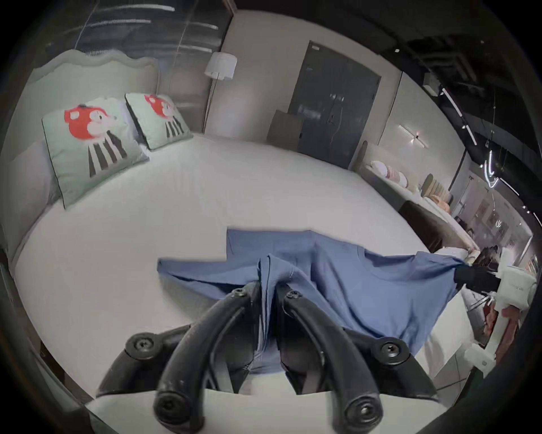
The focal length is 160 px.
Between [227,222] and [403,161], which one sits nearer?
[227,222]

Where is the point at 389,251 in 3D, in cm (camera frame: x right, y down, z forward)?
(41.0, 12.2, 45.3)

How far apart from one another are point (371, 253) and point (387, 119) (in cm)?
340.3

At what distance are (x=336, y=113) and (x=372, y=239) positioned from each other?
9.027 feet

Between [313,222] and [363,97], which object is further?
[363,97]

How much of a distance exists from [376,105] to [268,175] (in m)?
3.119

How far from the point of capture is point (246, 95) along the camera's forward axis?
2.125 m

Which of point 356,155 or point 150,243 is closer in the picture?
point 150,243

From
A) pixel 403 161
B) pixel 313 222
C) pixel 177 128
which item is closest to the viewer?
pixel 313 222

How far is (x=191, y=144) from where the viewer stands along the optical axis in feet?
2.733

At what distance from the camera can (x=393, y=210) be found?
33.99 inches

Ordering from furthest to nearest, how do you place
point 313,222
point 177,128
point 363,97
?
point 363,97, point 177,128, point 313,222

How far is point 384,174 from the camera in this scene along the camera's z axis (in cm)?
228.3

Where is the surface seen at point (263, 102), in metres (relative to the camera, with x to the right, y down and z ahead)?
(-0.134, -1.886, 2.206)

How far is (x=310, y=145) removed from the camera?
2.694 metres

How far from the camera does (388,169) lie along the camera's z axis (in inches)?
91.19

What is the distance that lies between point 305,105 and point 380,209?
2369mm

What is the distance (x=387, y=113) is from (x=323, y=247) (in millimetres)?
3504

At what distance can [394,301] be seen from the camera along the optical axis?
0.251 metres

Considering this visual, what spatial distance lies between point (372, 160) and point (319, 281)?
3125 mm

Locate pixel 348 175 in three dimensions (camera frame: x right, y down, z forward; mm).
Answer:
(635, -341, 1194)

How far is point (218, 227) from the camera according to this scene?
351 mm

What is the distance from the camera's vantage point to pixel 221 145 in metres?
0.920
